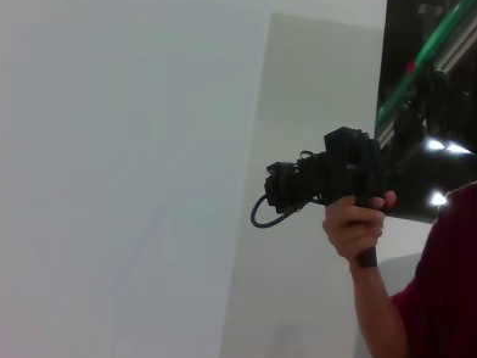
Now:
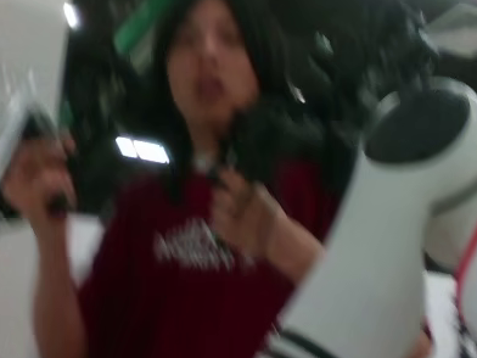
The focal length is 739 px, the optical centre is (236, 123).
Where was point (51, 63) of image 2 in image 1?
[369, 80]
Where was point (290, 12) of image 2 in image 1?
out of view
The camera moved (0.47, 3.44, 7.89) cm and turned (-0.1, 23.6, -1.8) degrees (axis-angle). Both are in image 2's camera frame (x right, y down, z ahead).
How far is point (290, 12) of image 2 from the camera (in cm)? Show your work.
Same point in image 1: out of view, so can't triangulate
Depth by eye: about 525.0 cm
